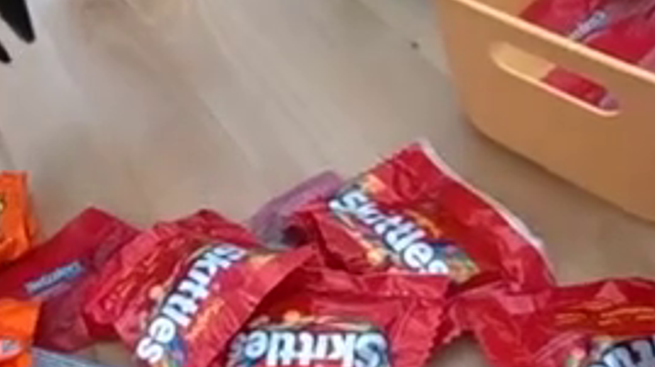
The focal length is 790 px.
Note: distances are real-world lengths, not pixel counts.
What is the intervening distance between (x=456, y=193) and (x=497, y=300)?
0.164 ft

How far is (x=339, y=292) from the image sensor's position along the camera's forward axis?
11.19 inches

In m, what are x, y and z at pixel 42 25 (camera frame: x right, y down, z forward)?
(-0.164, -0.092, 0.447)

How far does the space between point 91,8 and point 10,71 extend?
0.195 feet

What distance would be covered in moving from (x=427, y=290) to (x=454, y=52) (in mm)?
86

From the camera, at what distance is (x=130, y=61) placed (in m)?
0.411

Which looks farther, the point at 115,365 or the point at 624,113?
the point at 115,365

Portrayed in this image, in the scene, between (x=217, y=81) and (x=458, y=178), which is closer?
(x=458, y=178)

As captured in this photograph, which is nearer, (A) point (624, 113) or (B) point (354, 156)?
(A) point (624, 113)

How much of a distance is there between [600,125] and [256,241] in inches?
4.91

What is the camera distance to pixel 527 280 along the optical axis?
11.11 inches

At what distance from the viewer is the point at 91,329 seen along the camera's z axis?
0.974 feet

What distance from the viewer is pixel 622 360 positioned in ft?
0.827

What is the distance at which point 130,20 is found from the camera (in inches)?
17.03

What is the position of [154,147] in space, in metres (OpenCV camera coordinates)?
(-0.081, -0.017, 0.366)

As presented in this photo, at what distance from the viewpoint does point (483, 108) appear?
12.38 inches

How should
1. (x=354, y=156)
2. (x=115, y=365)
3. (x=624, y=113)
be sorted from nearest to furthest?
(x=624, y=113) → (x=115, y=365) → (x=354, y=156)

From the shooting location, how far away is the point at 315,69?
382mm

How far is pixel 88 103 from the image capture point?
39.5cm

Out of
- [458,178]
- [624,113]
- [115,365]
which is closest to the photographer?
[624,113]

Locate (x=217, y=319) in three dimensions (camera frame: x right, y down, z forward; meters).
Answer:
(-0.039, 0.048, 0.273)

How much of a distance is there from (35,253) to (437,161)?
0.173 m
